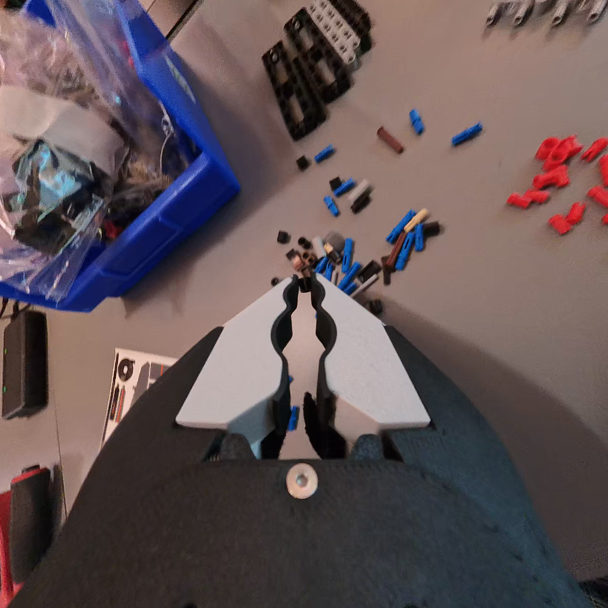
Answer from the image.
<question>Distance, the blue bin seen at (164, 230) to the printed sheet seen at (131, 378)? Reply in plain English.</question>
<answer>The distance is about 15.3 cm.</answer>
<question>What's the range from the camera to the black box seen at (24, 362)? Reply in plain English.</question>
<answer>31.6 cm, roughly.</answer>
<question>Which one is farther, camera-wise: the printed sheet seen at (131, 378) or point (217, 396)? Reply in plain English.</question>
<answer>It's the printed sheet seen at (131, 378).</answer>
<question>Tell me which of the blue bin seen at (164, 230) and point (252, 488) sits nearer to the lens. Reply in plain English.</question>
<answer>Point (252, 488) sits closer.</answer>
<question>What is the true 3D distance from point (53, 279) to the black box seen at (24, 362)? Reply in plain English.</question>
<answer>It's about 22.4 cm.</answer>
<question>Camera-to-point (204, 255) range? Reply in plain English.</question>
<answer>Roughly 24.1 cm from the viewpoint.</answer>
<question>What's the distance to point (335, 144) from the camera position? Reply in plain English.</question>
<answer>Maybe 20.0 cm.</answer>
<question>I need to know: is point (295, 355) over 8 cm from the camera? Answer yes or no.</question>
<answer>Yes</answer>
